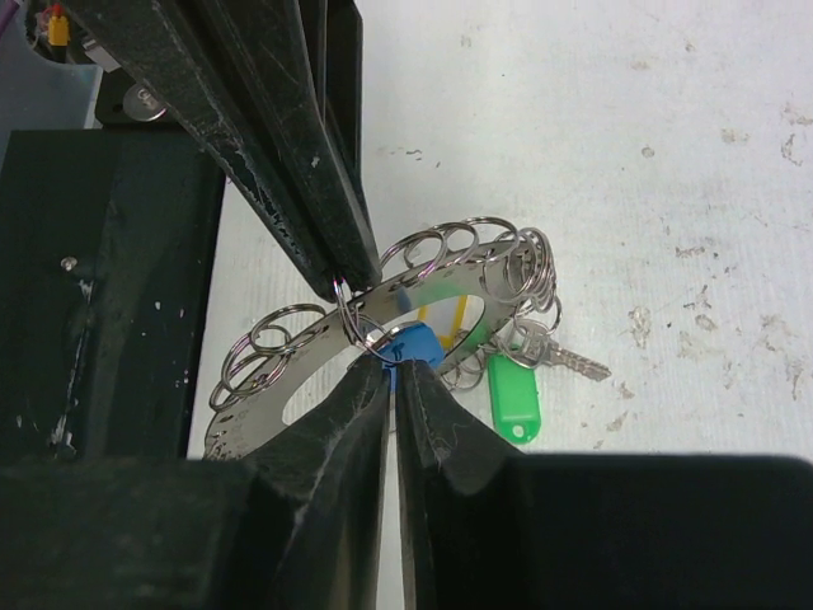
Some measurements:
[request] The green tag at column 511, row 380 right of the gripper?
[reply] Yes.
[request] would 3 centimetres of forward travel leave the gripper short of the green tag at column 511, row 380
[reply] Yes.
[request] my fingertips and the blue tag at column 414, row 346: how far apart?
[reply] Roughly 1 centimetre.
